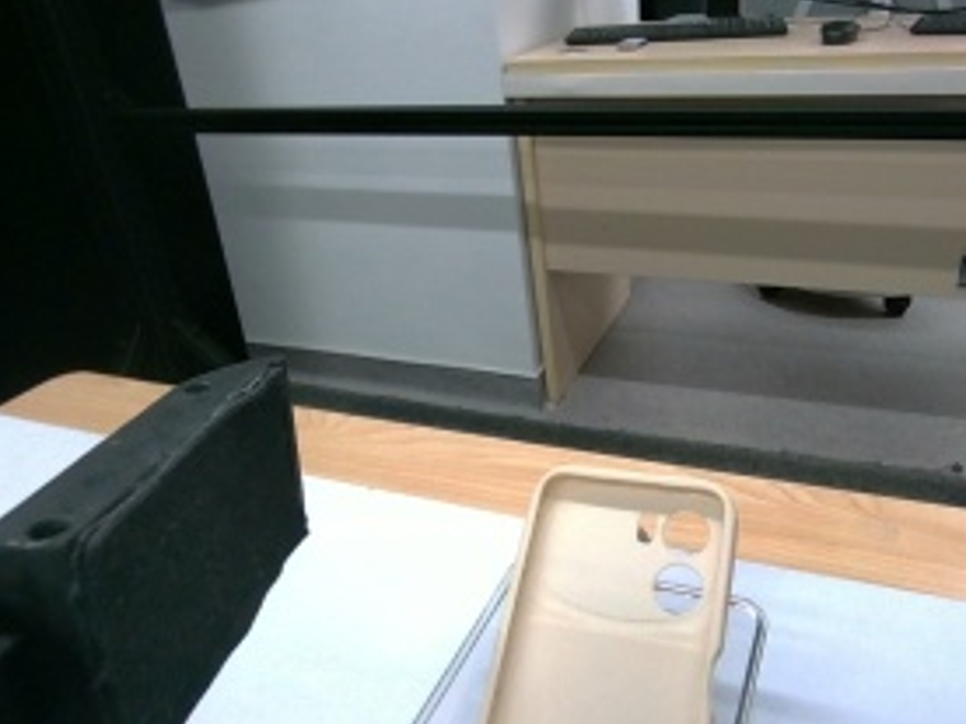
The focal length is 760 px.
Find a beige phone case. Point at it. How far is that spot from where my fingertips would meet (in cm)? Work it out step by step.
Where the fingertips would meet: at (645, 379), depth ≈ 11.2 cm
Beige phone case: at (610, 641), depth ≈ 27.6 cm
Forward = object depth − fingertip depth = 27.6 − 11.2 = 16.4 cm
Right of the fingertips ≈ 0.0 cm
Down from the fingertips ≈ 10.5 cm
Total distance = √(forward² + right² + down²) = √(16.4² + 0.0² + 10.5²) = 19.5 cm
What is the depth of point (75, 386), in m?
0.662
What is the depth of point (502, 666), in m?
0.277
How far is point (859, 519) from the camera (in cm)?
44.5
